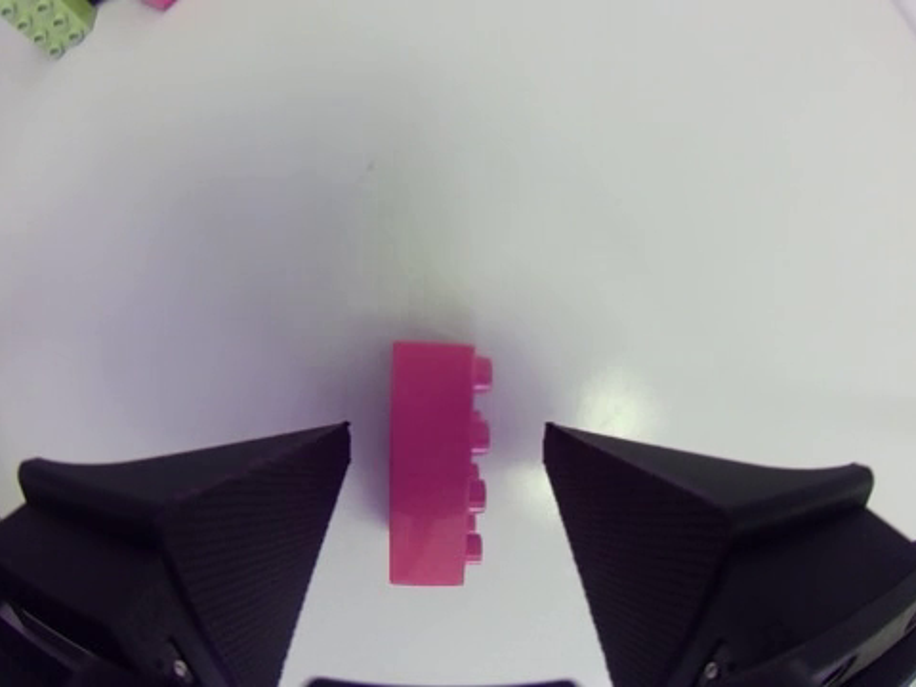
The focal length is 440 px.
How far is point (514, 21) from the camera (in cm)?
13.7
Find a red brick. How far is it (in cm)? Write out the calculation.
Pixel: (437, 464)
Opposite edges: (390, 463), (478, 463)
Size in pixels = 478 - 390 = 88 px
Physical size ≈ 2.1 cm
Distance from the camera = focal length × physical size / size in pixels = 440 × 2.1 / 88 = 10.5 cm
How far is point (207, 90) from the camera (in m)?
0.130
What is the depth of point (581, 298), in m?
0.132
